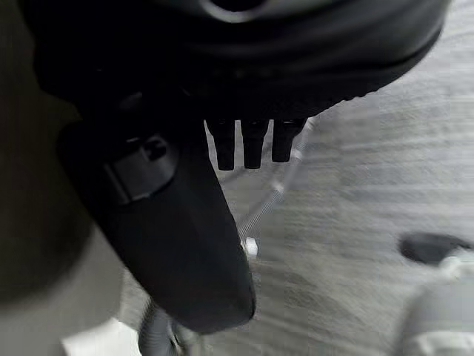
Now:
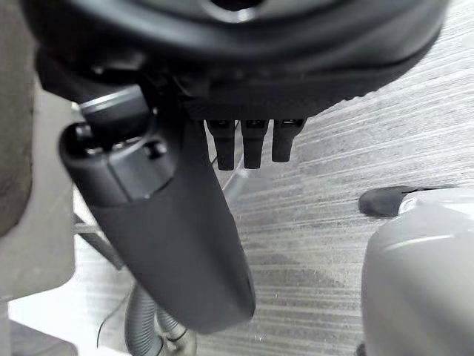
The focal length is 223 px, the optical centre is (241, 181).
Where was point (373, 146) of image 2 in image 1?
[430, 186]
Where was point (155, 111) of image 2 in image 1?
on the gripper
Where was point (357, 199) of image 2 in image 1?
[398, 238]
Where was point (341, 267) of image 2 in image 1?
[364, 303]
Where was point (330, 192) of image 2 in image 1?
[369, 224]
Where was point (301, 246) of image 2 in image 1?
[323, 271]
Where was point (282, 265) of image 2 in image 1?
[298, 285]
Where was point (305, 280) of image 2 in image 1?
[319, 306]
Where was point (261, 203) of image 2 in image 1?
[289, 217]
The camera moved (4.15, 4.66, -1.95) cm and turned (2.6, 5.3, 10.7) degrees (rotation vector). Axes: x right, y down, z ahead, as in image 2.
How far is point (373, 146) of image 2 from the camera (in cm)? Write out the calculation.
Same point in image 1: (430, 186)
Lens distortion: small
Without the rotation = (430, 186) rotated by (-2.6, -5.3, -10.7) degrees = (396, 164)
Shift in x = 396 − 373 = 23 px
Pixels from centre = 396 − 241 = 155 px
Depth = (focal length × move right − pixels from centre × move ahead) ÷ shift = (223 × 4.15 − 155 × (-1.95)) ÷ 23 = (925.45 − (-302.25)) ÷ 23 = 1227.7 ÷ 23 = 53.4 cm
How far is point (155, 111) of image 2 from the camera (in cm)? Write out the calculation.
Same point in image 1: it moves with the camera, so can't triangulate
Estimated depth ≈ 4.8 cm
